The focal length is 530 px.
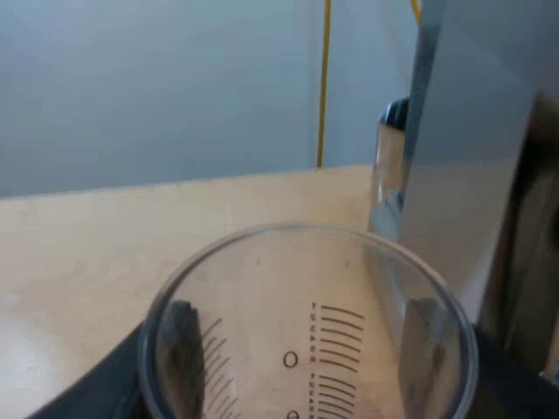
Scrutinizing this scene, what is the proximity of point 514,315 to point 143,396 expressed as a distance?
202 millimetres

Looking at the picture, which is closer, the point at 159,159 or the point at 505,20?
the point at 505,20

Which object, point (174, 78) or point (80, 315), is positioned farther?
point (174, 78)

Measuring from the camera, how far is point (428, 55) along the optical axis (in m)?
0.29

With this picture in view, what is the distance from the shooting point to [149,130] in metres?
0.93

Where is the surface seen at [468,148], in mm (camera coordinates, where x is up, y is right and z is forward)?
(34, 84, 246)

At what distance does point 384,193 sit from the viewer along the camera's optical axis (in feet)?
1.39

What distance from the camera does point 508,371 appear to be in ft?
0.28

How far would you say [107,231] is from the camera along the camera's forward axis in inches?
18.90

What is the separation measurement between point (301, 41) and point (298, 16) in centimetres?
4.1

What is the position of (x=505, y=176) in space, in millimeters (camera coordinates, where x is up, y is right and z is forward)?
(19, 88, 215)

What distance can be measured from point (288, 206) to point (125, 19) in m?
0.49

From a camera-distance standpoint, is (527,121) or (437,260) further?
(437,260)

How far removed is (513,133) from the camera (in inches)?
8.18

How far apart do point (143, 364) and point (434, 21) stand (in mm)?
249

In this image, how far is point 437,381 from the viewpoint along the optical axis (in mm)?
98

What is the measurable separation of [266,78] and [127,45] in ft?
0.75

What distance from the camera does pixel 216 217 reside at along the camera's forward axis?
49.3 cm

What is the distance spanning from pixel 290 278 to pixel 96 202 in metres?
0.44

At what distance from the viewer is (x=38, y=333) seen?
38.9 cm

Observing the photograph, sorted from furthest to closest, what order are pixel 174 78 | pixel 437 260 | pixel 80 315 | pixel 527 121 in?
pixel 174 78 → pixel 80 315 → pixel 437 260 → pixel 527 121

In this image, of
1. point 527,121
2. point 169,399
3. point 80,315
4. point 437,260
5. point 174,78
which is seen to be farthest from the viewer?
point 174,78

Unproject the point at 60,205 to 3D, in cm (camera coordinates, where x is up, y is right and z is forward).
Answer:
(1.7, -21.7, 51.3)
